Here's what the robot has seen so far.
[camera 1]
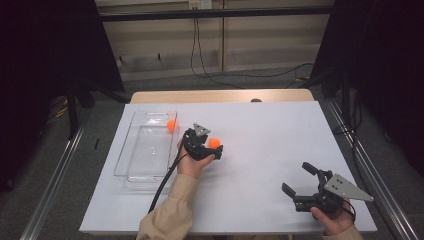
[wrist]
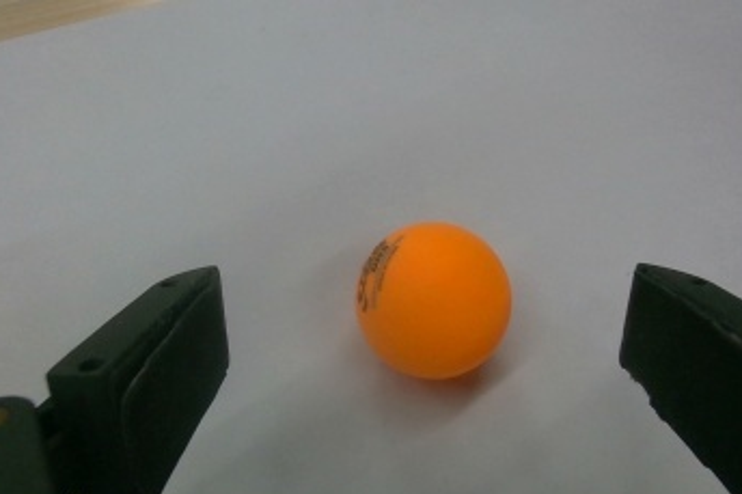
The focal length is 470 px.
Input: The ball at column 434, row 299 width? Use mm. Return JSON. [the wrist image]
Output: {"result_mm": 37}
